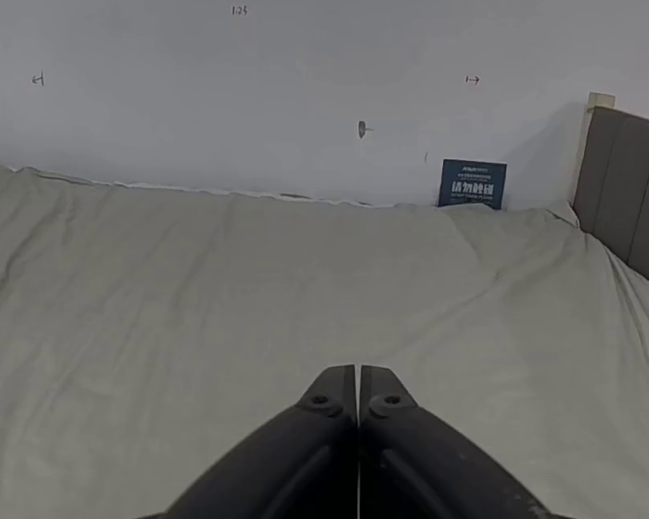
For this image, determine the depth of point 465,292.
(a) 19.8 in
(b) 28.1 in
(b) 28.1 in
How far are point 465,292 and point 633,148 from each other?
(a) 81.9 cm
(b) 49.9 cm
(b) 49.9 cm
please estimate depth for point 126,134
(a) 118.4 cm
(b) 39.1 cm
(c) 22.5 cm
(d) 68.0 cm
(a) 118.4 cm
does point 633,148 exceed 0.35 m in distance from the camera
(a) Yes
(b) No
(a) Yes
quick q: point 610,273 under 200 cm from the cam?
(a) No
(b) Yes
(b) Yes
